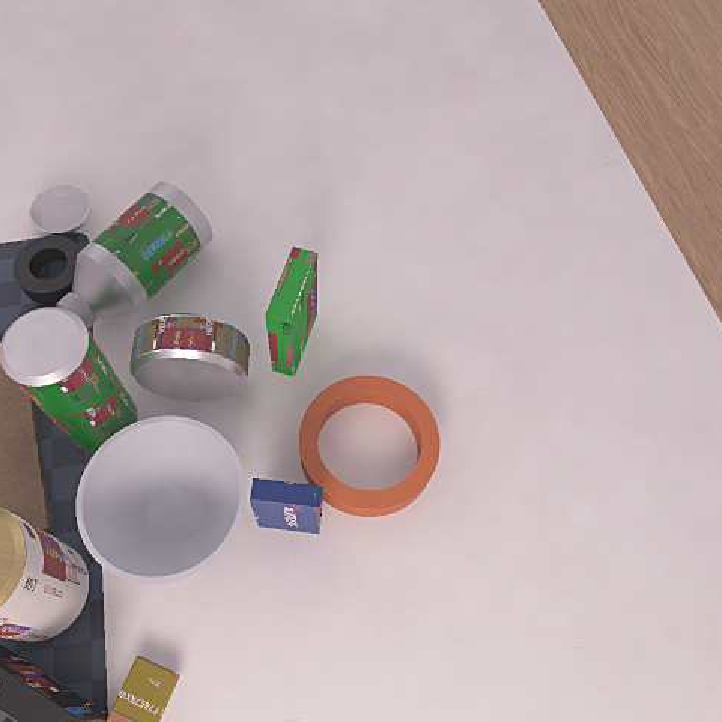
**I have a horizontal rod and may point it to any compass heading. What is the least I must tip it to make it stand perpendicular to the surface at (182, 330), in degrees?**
89

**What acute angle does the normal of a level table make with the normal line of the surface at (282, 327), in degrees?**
89

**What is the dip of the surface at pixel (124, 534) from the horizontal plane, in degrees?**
57

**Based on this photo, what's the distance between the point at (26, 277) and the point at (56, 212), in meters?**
0.081

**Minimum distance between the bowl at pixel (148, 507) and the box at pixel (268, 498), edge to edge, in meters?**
0.005

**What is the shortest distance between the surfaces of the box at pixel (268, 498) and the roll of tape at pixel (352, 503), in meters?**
0.009

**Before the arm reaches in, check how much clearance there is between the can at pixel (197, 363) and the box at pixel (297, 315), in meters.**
0.015

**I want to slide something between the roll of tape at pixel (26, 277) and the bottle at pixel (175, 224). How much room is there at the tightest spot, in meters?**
0.007

